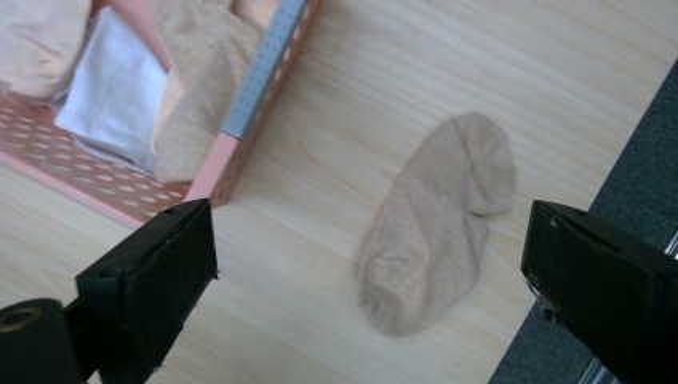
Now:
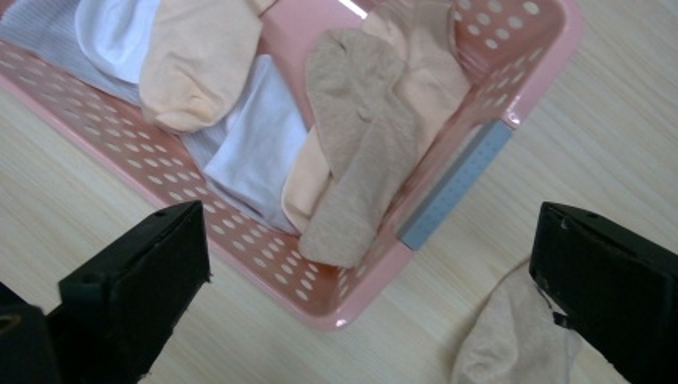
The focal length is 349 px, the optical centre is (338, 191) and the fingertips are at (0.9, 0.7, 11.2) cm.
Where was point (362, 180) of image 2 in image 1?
[199, 94]
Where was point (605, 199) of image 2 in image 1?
[480, 74]
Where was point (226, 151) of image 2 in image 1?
[74, 100]
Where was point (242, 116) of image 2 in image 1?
[84, 63]
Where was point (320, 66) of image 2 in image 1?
[161, 6]
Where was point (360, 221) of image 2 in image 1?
[201, 132]
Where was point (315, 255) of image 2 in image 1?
[165, 174]
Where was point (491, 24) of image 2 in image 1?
out of view
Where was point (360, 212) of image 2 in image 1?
[200, 123]
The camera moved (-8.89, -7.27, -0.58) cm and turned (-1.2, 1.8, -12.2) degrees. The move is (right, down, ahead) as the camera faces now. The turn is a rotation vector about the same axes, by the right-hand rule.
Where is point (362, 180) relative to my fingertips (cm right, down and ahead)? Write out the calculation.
Same point in image 1: (199, 94)
Lens distortion: small
With the camera's turn undone = (199, 94) rotated by (1.2, -1.8, 12.2) degrees = (210, 56)
Disparity in x = 210 − 362 = -152 px
Pixels from centre = 210 − 338 = -128 px
Depth = (focal length × move right − pixels from centre × move ahead) ÷ disparity = (349 × (-8.89) − (-128) × (-0.58)) ÷ (-152) = (-3102.61 − 74.24) ÷ (-152) = -3176.85 ÷ (-152) = 20.9 cm
Right of the camera = (x − centre x) × depth ÷ focal length = (362 − 338) × 20.9 ÷ 349 = 1.4 cm
Down from the camera = (y − centre y) × depth ÷ focal length = (180 − 191) × 20.9 ÷ 349 = -0.7 cm
Offset = (right, down, depth) − fingertips = (1.4, -0.7, 20.9) − (0.9, 0.7, 11.2) = (0.5, -1.4, 9.7) cm
Between the fingers? no
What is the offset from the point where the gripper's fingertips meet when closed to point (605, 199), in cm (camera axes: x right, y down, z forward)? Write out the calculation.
Same point in image 1: (480, 74)
Lens distortion: small
With the camera's turn undone = (480, 74) rotated by (1.2, -1.8, 12.2) degrees = (490, 99)
Disparity in x = 490 − 605 = -115 px
Pixels from centre = 490 − 338 = 152 px
Depth = (focal length × move right − pixels from centre × move ahead) ÷ disparity = (349 × (-8.89) − 152 × (-0.58)) ÷ (-115) = (-3102.61 − (-88.16)) ÷ (-115) = -3014.45 ÷ (-115) = 26.2 cm
Right of the camera ≈ 20.3 cm
Down from the camera ≈ 0.6 cm
Offset = (right, down, depth) − fingertips = (20.3, 0.6, 26.2) − (0.9, 0.7, 11.2) = (19.4, -0.1, 15.0) cm
Between the fingers? no
